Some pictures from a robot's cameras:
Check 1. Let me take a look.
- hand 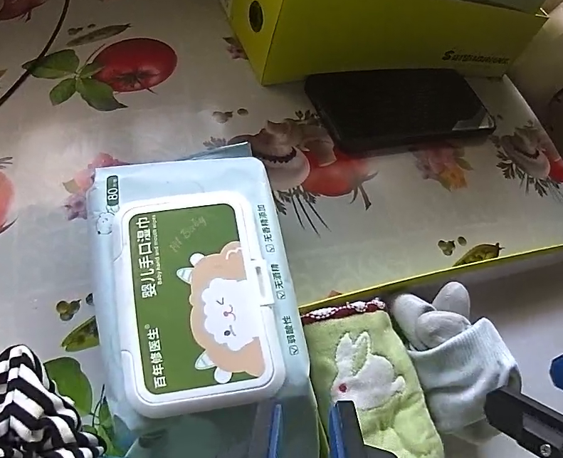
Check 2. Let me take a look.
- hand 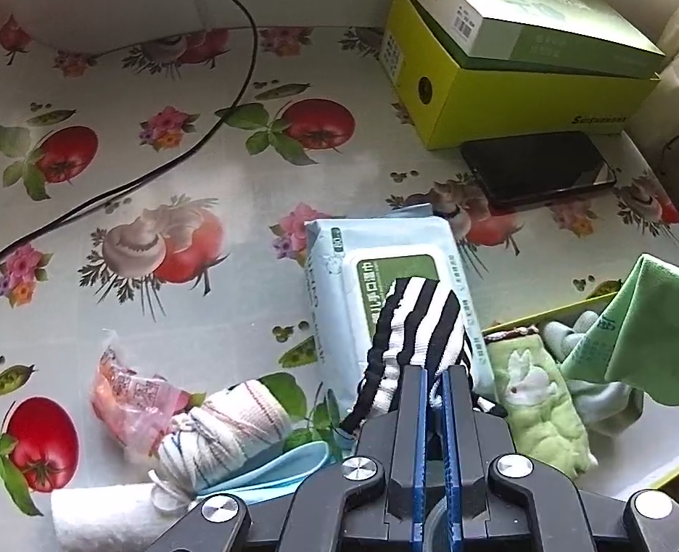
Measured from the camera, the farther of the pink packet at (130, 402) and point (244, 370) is point (244, 370).
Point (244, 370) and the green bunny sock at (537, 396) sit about 19.2 cm from each other.
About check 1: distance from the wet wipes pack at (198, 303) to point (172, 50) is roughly 24.8 cm
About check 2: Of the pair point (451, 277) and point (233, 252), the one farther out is point (233, 252).
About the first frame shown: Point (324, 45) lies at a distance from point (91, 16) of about 21.5 cm.
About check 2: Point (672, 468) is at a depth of 25.7 cm.
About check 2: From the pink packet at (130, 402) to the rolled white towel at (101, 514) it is 7.7 cm.
